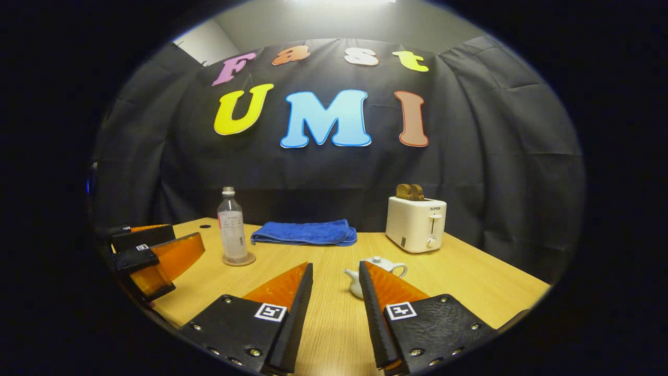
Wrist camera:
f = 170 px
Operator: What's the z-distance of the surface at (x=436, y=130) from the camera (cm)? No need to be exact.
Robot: 64 cm.
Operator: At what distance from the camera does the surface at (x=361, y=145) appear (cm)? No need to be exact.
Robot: 63 cm.
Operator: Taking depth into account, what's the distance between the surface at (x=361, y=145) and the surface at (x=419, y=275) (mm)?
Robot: 540 mm.
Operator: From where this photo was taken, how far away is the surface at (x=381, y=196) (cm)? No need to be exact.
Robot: 64 cm.
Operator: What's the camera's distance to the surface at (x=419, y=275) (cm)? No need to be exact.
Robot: 30 cm.
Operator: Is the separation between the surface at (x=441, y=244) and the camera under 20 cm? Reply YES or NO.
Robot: NO.
